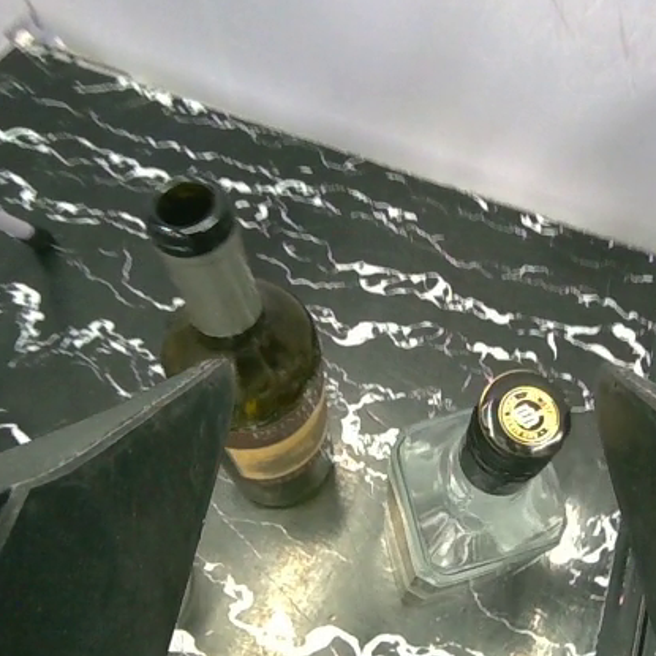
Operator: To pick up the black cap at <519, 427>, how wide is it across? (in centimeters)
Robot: Maybe 2.7 cm.
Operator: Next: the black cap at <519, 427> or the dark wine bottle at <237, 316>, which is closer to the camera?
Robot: The black cap, by the look of it.
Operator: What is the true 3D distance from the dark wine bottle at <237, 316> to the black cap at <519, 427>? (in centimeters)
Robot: They're about 12.2 cm apart.
